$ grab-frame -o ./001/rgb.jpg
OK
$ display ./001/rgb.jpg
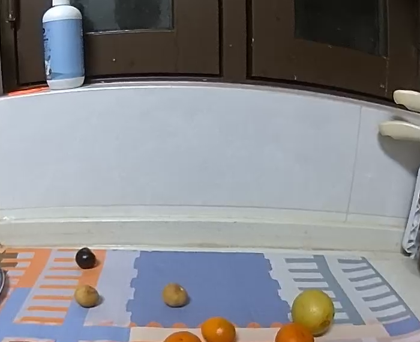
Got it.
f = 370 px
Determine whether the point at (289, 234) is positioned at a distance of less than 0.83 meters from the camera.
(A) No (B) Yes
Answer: B
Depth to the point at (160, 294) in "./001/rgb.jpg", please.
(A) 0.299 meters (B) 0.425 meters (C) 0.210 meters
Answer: B
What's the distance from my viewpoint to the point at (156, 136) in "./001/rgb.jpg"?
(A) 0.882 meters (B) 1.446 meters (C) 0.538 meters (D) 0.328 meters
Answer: C
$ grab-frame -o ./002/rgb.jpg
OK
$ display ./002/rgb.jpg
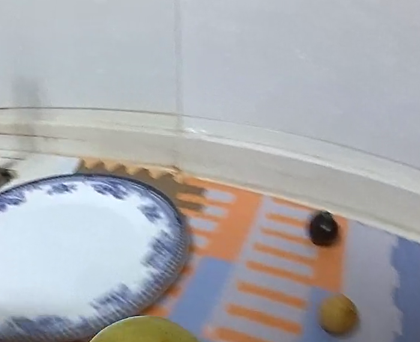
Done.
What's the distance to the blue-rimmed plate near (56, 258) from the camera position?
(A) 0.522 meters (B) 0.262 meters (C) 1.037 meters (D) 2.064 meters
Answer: B
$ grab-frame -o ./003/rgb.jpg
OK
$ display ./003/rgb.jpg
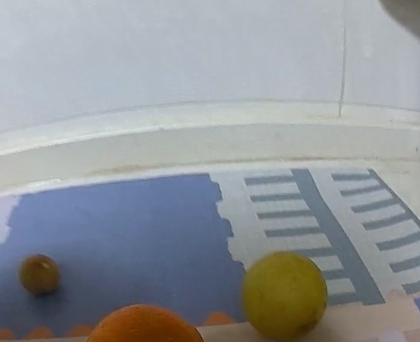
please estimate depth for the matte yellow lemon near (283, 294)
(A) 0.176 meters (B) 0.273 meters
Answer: A
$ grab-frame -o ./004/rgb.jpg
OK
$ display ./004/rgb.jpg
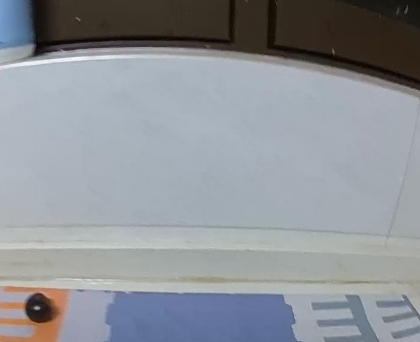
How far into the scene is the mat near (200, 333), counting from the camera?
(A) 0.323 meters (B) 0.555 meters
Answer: A
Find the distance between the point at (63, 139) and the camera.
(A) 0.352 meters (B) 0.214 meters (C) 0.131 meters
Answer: A
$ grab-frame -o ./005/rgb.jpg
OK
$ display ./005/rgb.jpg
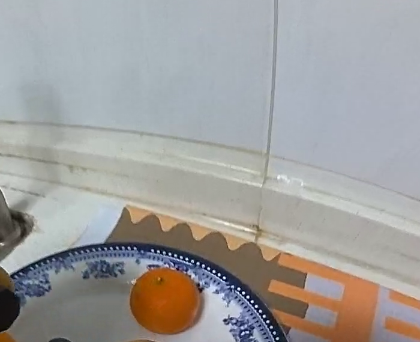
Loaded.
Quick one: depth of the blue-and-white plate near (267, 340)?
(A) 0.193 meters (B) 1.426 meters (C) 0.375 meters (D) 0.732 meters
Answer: A
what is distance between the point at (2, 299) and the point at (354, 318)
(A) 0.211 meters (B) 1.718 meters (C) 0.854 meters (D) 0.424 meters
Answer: A
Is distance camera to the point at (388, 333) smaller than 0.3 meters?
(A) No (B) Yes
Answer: B
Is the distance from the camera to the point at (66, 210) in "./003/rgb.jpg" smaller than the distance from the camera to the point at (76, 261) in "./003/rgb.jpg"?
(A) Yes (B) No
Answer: B
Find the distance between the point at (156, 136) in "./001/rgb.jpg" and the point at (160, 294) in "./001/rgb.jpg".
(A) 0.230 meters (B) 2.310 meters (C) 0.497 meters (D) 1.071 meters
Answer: A
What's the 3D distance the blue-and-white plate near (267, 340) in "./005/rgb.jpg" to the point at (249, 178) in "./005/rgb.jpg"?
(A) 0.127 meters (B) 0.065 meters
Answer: A
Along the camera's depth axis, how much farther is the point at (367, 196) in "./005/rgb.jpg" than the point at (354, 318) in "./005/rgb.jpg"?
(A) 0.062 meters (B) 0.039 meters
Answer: B
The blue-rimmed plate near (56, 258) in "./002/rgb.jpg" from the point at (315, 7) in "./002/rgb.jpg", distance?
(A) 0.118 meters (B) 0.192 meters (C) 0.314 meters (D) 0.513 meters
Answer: C
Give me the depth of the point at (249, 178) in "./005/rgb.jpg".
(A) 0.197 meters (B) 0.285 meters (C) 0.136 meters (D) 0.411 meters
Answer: B
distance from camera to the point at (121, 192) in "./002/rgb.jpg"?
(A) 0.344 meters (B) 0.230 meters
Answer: A
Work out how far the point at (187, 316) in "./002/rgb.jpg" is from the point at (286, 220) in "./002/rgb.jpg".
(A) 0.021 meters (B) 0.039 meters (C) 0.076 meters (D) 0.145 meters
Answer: D
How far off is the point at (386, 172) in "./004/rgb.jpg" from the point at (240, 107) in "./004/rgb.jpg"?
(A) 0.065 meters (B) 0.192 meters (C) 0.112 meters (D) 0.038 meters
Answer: B
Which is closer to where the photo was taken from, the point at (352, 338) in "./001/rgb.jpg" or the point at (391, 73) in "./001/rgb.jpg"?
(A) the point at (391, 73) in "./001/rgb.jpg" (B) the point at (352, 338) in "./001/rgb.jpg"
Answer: B
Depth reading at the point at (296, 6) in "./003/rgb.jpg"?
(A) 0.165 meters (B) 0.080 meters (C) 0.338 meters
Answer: C
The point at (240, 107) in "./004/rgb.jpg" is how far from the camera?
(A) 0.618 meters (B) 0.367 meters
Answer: B
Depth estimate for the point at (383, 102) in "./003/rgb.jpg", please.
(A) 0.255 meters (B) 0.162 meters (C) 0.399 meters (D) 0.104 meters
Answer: C
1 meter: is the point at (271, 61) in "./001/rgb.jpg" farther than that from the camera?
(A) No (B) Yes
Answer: A
